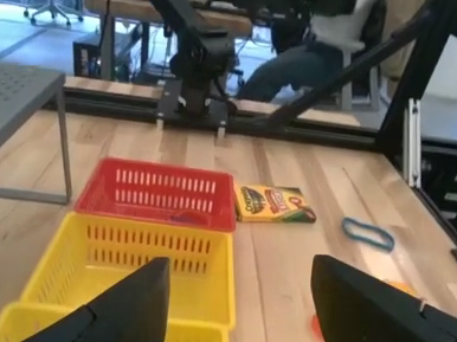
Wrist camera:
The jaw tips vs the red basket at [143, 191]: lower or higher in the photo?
lower
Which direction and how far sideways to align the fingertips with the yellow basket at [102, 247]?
left: 11.4 cm
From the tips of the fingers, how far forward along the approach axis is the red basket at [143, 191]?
about 34.4 cm
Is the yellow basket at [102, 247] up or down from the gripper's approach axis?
down
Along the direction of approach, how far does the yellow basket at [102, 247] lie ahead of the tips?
about 23.3 cm
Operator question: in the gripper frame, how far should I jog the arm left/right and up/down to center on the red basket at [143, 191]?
left: 9.2 cm, down: 8.5 cm
